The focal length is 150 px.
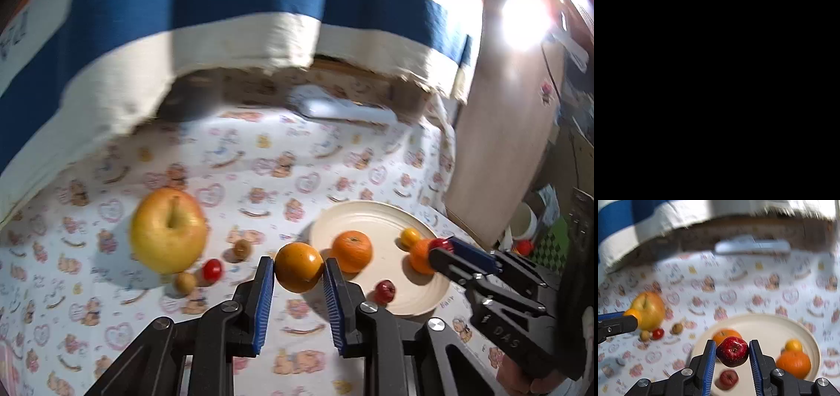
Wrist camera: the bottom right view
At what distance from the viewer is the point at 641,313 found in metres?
0.28

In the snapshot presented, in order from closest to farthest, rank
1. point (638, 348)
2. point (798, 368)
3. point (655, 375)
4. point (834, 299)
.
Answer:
point (798, 368)
point (655, 375)
point (834, 299)
point (638, 348)

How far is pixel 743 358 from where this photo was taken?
0.11 meters

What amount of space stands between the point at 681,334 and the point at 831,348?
1.047ft

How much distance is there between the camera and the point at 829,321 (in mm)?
244

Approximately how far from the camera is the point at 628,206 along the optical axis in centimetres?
20.7

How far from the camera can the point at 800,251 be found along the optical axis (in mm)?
242

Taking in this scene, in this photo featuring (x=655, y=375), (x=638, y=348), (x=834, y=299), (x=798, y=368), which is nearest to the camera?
(x=798, y=368)

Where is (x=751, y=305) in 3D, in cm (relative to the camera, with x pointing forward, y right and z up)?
(30.8, 6.9, -1.5)

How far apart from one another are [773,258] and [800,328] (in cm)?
13.7

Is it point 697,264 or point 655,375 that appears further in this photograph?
point 697,264

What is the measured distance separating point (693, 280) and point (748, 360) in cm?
19.0

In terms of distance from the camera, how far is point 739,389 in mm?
168

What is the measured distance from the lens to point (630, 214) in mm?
218

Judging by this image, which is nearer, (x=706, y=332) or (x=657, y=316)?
(x=706, y=332)

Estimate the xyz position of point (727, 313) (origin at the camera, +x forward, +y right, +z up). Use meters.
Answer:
(0.323, 0.018, -0.034)

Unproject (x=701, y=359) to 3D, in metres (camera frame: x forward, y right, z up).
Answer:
(0.092, -0.012, -0.041)

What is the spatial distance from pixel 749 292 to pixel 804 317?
0.425ft

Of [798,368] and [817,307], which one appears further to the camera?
[817,307]

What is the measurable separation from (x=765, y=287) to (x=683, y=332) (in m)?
0.20

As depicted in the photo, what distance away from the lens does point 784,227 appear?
0.33 meters

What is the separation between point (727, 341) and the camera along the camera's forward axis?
11.8 centimetres

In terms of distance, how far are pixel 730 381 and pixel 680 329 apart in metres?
0.17
